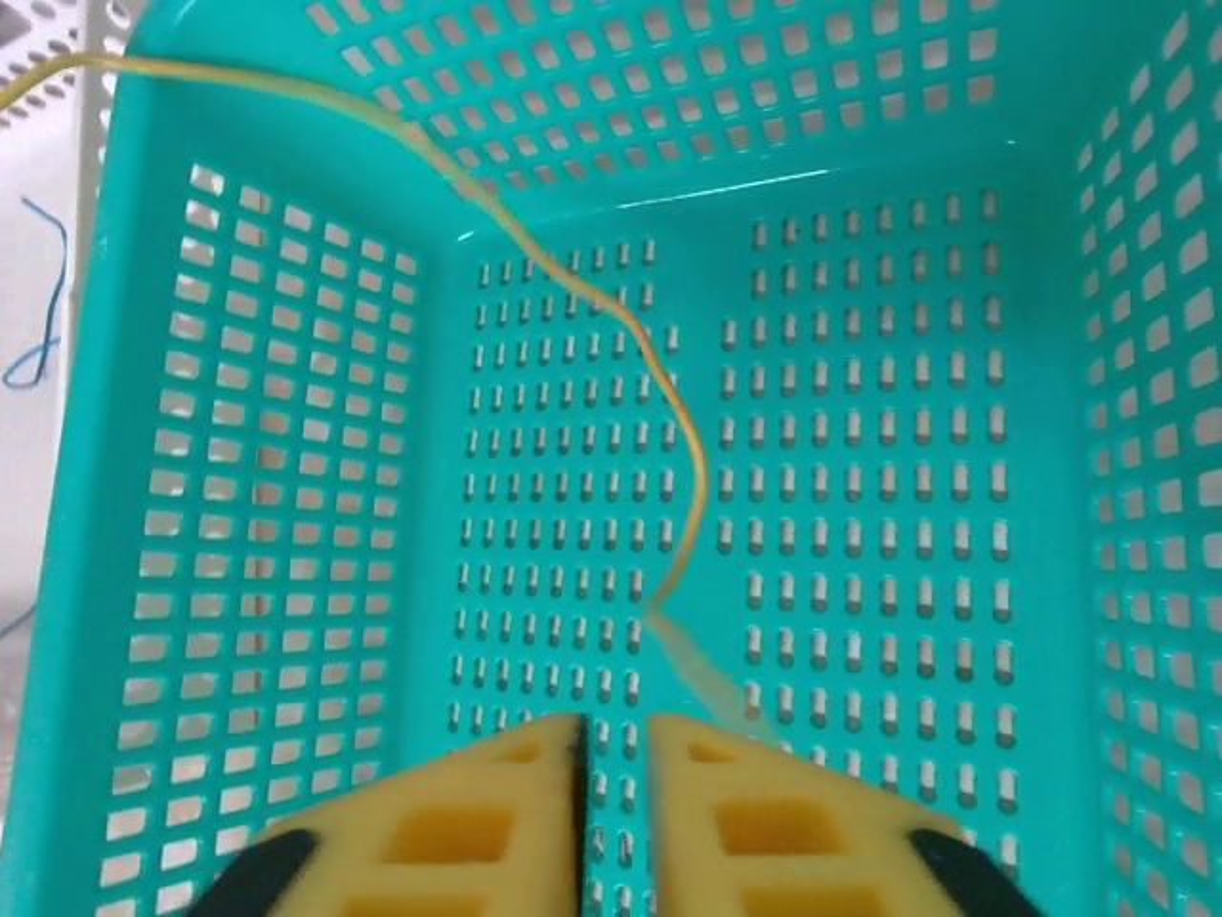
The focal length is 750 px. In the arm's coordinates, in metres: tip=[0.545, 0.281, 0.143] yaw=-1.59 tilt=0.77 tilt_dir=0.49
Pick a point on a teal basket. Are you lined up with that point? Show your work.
Teal basket: pixel (375, 486)
Where the gripper would land if it went straight down: (807, 679)
Gap right in the picture ≈ -0.131 m
Gap up in the picture ≈ 0.058 m
Picture right, in the arm's axes = (cos(yaw), sin(yaw)) = (cos(-1.59), sin(-1.59)) = (-0.019, -1.000)
Picture up, in the arm's axes = (-sin(yaw), cos(yaw)) = (1.000, -0.019)
Move = gap right · picture right + gap up · picture up = -0.131 · (-0.019, -1.000) + 0.058 · (1.000, -0.019) = (0.060, 0.130) m
Goal = tip + move = (0.545, 0.281) + (0.060, 0.130) = (0.605, 0.411) m
Length of the move = √(0.060² + 0.130²) = 0.143 m
Lined up (within 0.02 m)? 0.143 ≥ 0.02, so no
